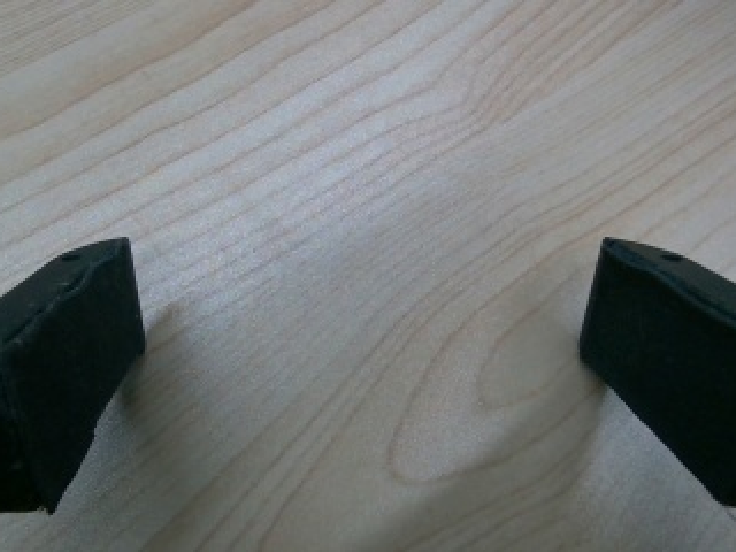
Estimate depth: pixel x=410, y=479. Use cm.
Estimated at 9.1 cm.
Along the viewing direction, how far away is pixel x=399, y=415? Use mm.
About 95 mm.
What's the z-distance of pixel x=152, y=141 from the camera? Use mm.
Looks like 113 mm.
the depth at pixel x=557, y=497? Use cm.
The depth is 9.2 cm.
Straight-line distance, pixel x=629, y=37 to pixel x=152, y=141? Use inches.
Straight line: 5.0 in.
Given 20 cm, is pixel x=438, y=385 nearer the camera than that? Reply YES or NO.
YES
